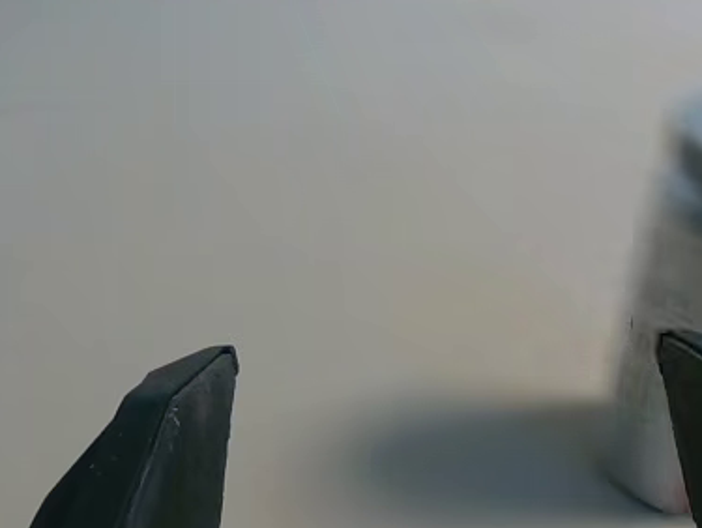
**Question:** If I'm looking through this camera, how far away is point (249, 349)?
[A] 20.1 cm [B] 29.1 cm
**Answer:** B

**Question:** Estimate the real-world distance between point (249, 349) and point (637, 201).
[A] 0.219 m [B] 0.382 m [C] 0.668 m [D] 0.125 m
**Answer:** A

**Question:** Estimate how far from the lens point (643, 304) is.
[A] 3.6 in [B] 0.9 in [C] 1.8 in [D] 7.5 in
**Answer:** D

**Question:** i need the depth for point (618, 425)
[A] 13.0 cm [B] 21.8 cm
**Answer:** B

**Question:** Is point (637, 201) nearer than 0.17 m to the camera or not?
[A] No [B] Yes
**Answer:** A

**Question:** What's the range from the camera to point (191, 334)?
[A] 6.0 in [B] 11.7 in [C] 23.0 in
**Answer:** B

